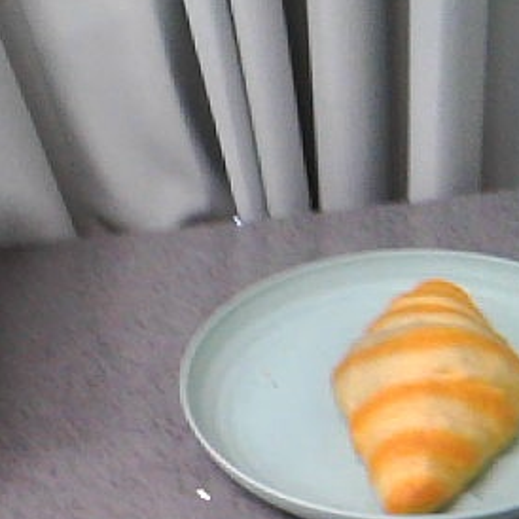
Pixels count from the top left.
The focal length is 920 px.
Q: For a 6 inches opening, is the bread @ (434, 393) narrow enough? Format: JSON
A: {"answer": true}
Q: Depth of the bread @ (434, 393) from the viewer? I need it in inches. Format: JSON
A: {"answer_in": 14.8}
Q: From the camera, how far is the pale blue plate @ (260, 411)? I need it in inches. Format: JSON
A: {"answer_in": 17.7}
